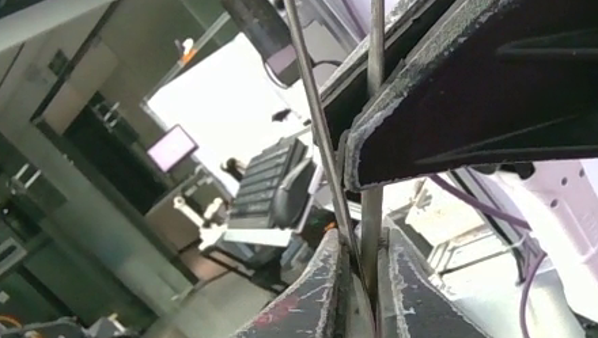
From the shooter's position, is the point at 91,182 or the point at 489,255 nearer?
the point at 489,255

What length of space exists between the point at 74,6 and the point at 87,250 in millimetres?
2276

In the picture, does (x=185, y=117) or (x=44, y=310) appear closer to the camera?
(x=185, y=117)

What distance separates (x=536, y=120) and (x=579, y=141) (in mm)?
11

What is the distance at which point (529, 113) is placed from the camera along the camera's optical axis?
0.386 feet

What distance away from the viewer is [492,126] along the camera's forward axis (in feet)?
0.377

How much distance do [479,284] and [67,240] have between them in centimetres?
538.2

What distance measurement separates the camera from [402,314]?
0.090m

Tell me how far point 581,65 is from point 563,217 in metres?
0.370

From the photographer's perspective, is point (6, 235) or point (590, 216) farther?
point (6, 235)

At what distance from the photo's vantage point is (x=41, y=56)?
525.2 centimetres

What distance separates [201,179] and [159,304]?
6.759 feet

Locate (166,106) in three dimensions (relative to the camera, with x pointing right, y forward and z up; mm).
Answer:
(-795, 3757, 386)

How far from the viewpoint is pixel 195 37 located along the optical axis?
4599mm

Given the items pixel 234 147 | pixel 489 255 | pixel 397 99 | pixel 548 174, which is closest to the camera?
pixel 397 99

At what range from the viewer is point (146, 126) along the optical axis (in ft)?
16.763

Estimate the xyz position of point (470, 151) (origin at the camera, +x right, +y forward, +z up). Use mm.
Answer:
(35, 114, 4)

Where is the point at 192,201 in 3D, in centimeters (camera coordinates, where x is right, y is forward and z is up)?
(-72.0, 424.1, -22.5)

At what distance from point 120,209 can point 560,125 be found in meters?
5.658

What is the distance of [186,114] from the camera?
146.11 inches

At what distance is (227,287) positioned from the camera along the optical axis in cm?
518.7

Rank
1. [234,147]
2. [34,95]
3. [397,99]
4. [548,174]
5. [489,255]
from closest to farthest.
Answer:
[397,99], [548,174], [489,255], [234,147], [34,95]

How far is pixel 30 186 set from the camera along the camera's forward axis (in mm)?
5690
